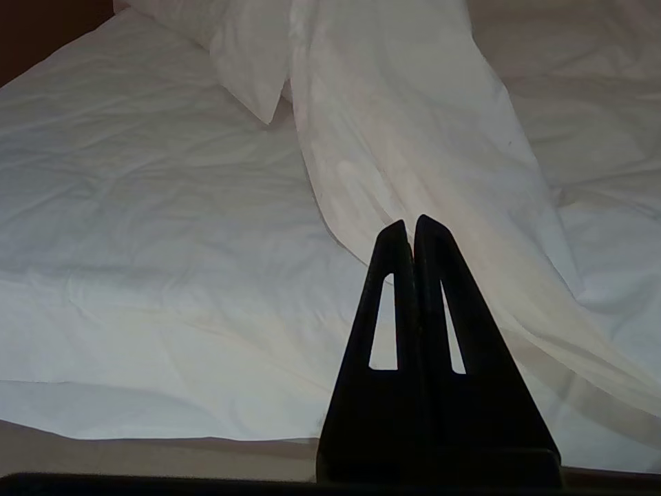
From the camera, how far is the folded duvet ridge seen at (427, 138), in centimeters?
30.6 cm.
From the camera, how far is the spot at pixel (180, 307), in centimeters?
45.0 cm.
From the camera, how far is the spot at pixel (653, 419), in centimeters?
34.4 cm.
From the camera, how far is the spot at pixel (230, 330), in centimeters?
44.5 cm.
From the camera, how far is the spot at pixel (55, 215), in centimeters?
51.9 cm.
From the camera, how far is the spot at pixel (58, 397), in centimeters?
57.9 cm.
